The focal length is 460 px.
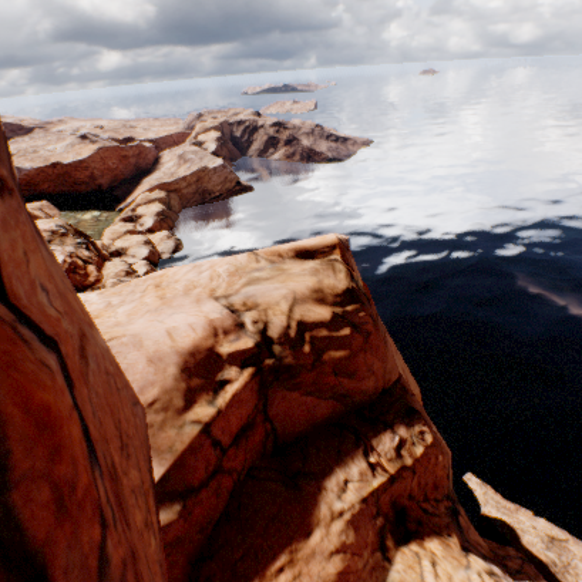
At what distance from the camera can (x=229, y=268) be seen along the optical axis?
1960cm

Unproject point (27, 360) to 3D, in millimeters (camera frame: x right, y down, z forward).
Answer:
(-1846, 482, 3215)

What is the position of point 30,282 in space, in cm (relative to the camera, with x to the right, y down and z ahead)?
(-258, -9, 449)

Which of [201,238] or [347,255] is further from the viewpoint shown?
[201,238]

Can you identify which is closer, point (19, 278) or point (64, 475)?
point (64, 475)

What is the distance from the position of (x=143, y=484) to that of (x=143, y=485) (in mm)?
26

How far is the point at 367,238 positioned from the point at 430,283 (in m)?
16.3

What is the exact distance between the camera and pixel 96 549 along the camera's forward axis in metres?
3.05

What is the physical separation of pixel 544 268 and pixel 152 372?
5793cm

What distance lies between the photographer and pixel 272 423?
51.2ft

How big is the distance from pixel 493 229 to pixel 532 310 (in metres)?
23.3

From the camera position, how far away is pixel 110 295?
19.2 meters

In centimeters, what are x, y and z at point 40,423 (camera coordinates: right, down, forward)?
(-153, 80, 283)

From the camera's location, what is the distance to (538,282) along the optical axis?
55457 mm

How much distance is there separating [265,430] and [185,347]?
3779 millimetres

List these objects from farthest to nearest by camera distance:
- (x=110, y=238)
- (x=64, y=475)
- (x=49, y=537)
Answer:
(x=110, y=238), (x=64, y=475), (x=49, y=537)

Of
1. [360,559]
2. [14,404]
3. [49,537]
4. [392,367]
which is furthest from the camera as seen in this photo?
[392,367]

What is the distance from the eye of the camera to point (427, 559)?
14517 mm

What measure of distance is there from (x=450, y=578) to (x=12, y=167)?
50.7 ft

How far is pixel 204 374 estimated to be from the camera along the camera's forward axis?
14367 mm

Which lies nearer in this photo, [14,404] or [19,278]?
[14,404]

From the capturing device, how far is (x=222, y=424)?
45.1ft

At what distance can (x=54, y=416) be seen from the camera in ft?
9.84
